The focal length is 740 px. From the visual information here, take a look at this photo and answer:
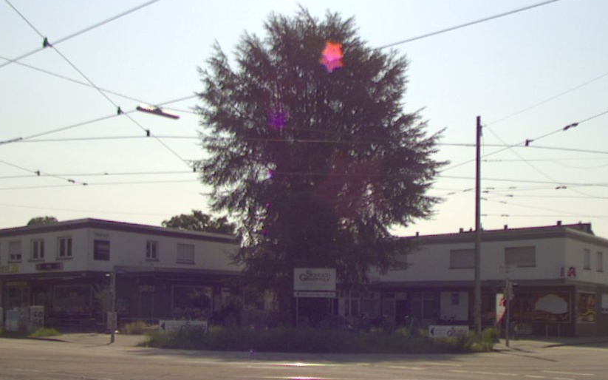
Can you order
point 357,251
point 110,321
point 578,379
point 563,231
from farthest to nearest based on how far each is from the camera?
point 563,231 > point 357,251 > point 110,321 > point 578,379

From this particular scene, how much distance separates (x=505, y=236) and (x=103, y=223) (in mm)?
27161

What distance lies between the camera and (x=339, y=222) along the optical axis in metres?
42.3

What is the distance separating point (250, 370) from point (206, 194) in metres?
29.5

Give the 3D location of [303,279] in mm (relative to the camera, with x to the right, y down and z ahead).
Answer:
(-47, 4908, 41489)

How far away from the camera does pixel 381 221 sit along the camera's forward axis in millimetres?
43471

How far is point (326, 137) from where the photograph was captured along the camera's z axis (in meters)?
39.2

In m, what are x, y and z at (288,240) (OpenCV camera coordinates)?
(-0.86, 2.69, 40.24)

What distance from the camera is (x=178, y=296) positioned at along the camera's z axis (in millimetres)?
51519

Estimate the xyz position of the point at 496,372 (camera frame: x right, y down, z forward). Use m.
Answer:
(4.73, 4.37, 18.10)

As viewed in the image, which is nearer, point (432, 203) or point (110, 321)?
point (110, 321)

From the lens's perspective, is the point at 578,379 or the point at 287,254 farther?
the point at 287,254

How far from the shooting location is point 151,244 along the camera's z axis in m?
50.1

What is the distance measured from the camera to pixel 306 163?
132 feet

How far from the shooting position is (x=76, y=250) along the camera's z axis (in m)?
46.4

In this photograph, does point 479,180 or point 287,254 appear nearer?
point 479,180

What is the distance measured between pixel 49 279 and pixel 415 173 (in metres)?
27.7

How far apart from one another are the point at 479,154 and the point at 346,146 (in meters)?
6.93

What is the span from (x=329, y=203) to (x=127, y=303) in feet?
51.9

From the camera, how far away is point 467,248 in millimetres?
53558

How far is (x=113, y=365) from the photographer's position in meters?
17.9

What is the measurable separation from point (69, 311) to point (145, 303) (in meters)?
6.90

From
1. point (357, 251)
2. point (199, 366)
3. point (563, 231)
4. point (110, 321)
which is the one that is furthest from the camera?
point (563, 231)
